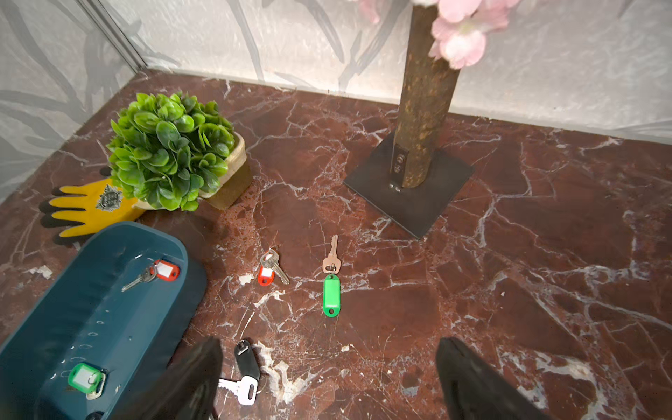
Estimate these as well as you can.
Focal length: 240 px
The surface at column 293, row 239 sits 34.6 centimetres from the camera.
The camera sees the surface at column 383, row 25 at a depth of 38.8 centimetres.
From the lens, the surface at column 235, row 155 is about 33.3 centimetres away.
